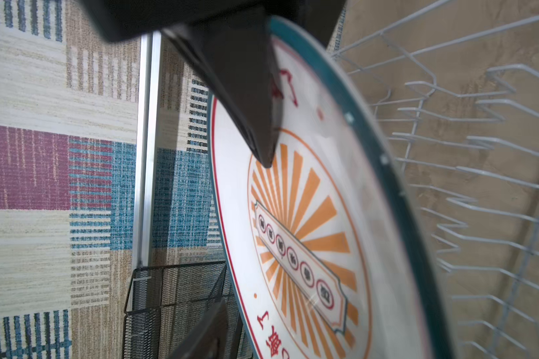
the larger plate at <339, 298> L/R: Right.
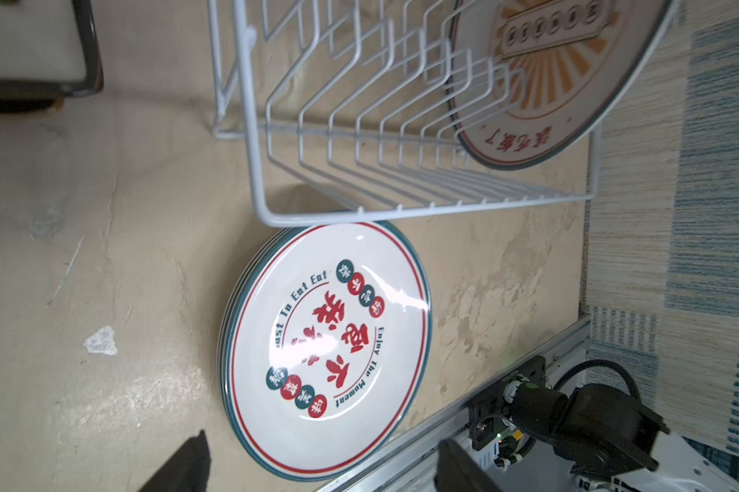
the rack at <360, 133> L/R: Right.
